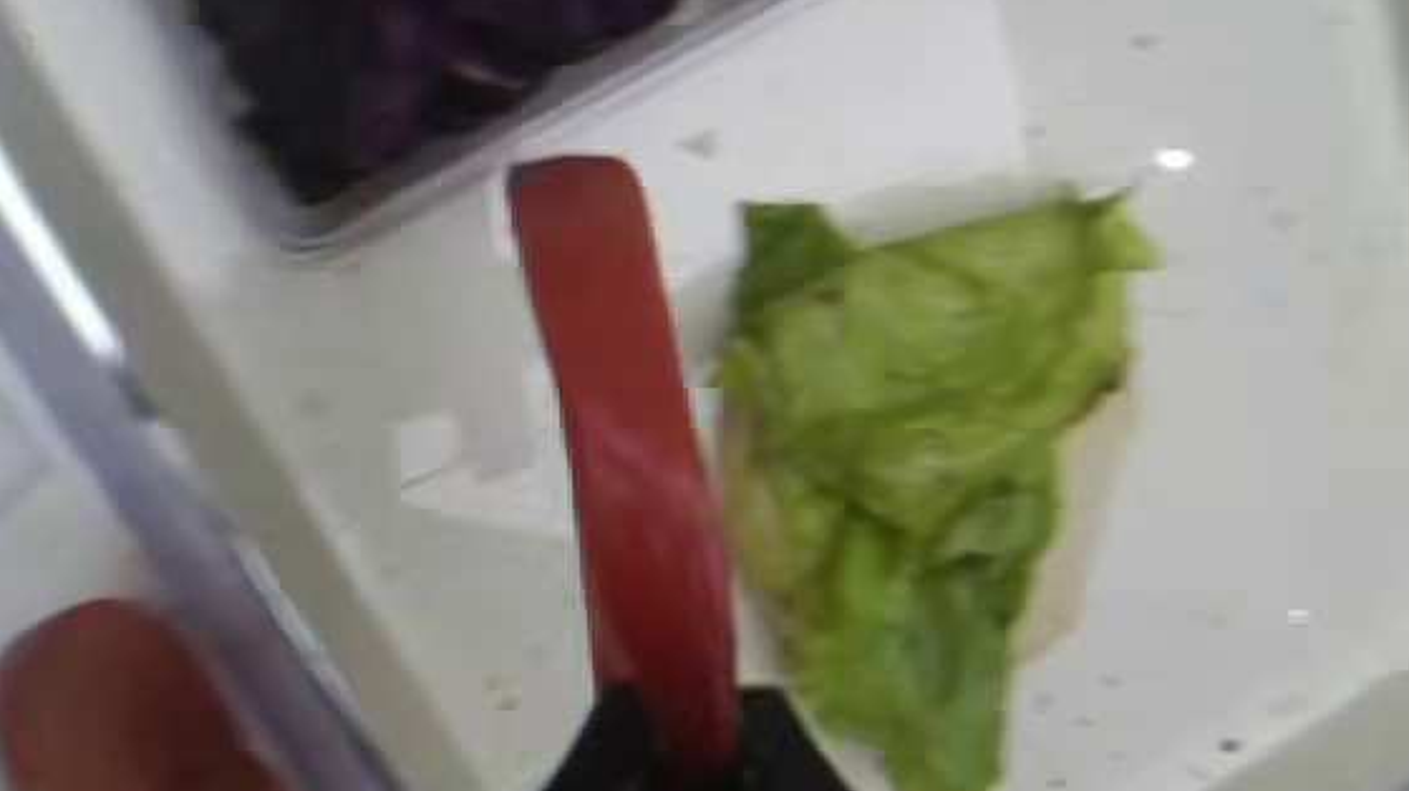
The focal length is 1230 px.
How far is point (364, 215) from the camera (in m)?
0.22
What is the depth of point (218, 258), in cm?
21.3
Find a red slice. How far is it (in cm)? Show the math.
Location: (646, 510)
Endpoints: (580, 160), (692, 782)
Apparent span = sqrt((692 - 580)^2 + (782 - 160)^2) = 632 px
Actual span ≈ 5.8 cm
Depth = focal length * actual span / apparent span = 1230 * 5.8 / 632 = 11.3 cm
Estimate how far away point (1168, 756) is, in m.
0.30
